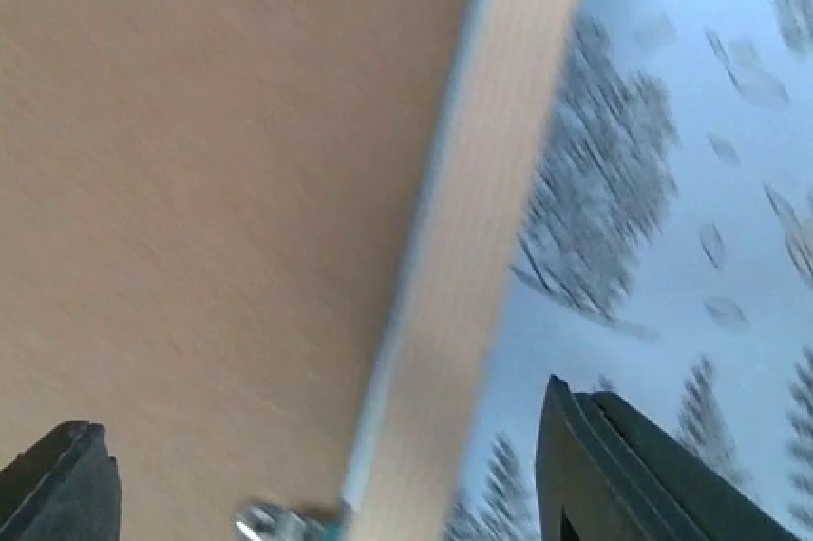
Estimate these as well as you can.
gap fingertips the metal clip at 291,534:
61 mm
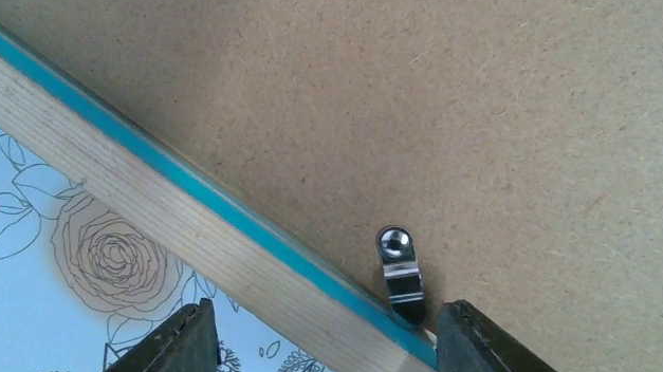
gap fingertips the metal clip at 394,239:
24 mm
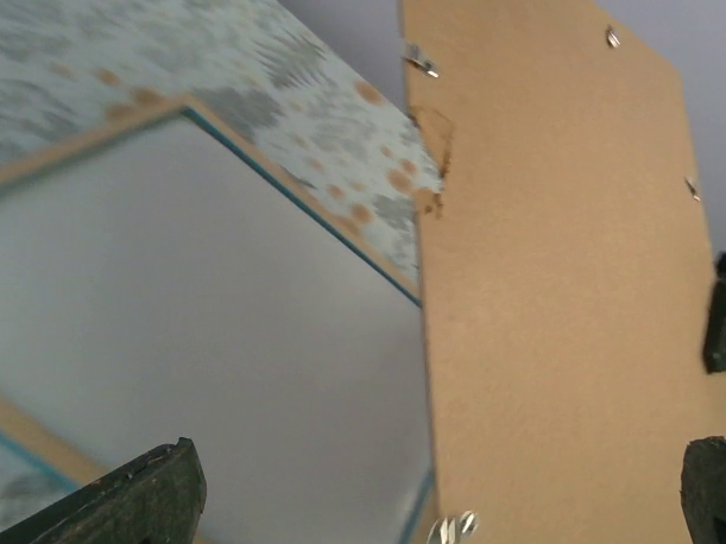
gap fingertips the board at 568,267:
179 mm
